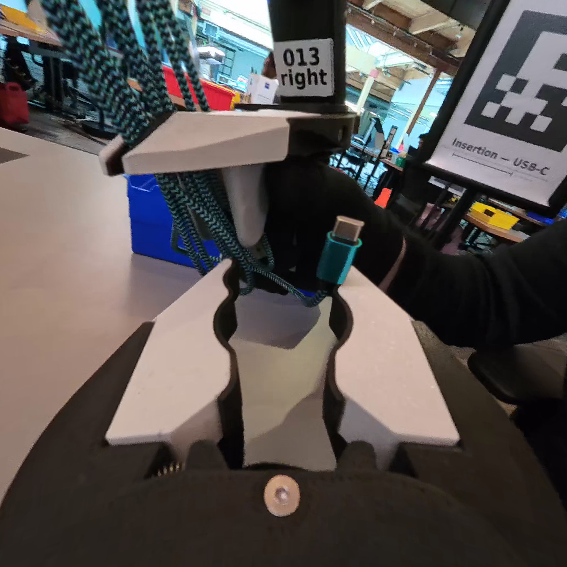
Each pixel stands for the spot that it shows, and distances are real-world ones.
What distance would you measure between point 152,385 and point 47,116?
4350 millimetres

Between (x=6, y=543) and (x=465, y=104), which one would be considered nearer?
(x=6, y=543)

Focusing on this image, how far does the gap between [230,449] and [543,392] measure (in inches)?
13.23

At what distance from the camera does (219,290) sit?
10.7 cm

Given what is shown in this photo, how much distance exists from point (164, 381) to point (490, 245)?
4.521 m

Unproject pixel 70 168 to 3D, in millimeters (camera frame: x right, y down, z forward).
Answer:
(-397, -213, 559)

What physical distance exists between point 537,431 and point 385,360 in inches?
13.83

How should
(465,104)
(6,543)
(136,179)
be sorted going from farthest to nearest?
1. (465,104)
2. (136,179)
3. (6,543)

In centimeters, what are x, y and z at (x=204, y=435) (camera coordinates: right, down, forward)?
(-1.8, 3.5, 6.8)

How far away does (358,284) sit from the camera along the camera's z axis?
0.361 ft

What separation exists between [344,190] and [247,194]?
3.00 inches

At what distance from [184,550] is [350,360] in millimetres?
52

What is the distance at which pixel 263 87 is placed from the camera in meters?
1.598

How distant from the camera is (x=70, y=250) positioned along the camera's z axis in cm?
36.2

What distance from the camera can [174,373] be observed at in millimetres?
75

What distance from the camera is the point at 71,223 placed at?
41.1 centimetres

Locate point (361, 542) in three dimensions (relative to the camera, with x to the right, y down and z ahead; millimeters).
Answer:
(12, 38, 43)

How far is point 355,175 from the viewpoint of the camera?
16.305ft

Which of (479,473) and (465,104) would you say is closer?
(479,473)

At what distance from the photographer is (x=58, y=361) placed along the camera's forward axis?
24.0 centimetres

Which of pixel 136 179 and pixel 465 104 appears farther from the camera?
pixel 465 104

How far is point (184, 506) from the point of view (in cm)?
4.7

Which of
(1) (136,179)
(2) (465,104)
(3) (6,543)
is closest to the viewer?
(3) (6,543)
